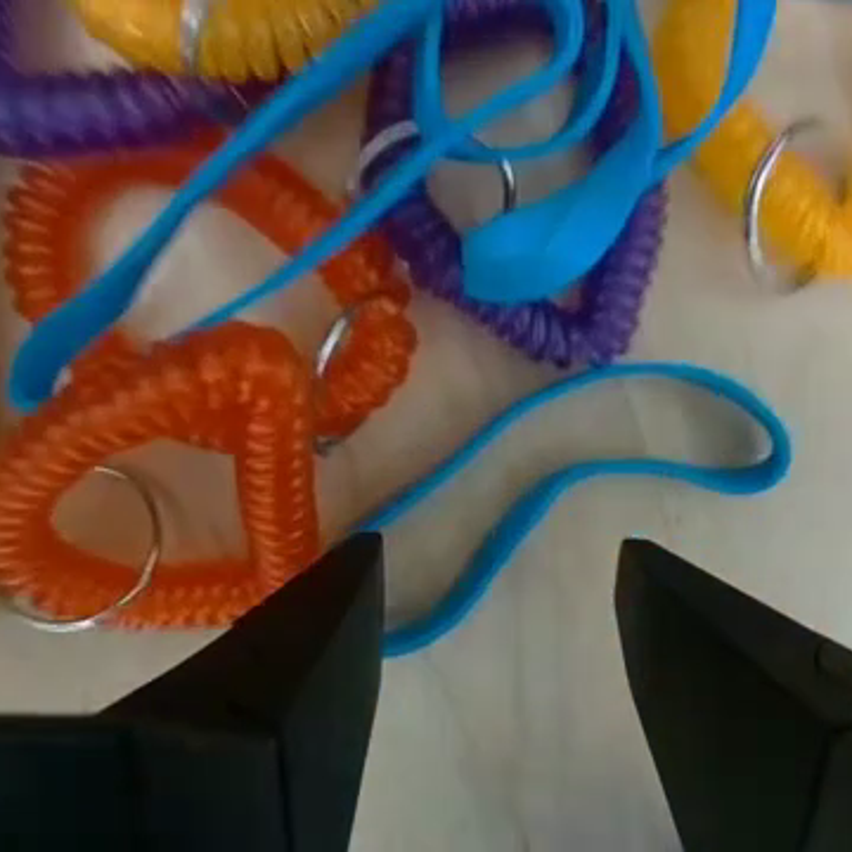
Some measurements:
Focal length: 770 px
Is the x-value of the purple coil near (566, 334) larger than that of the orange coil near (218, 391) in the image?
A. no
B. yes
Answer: B
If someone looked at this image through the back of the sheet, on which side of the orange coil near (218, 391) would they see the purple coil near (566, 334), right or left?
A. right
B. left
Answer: B
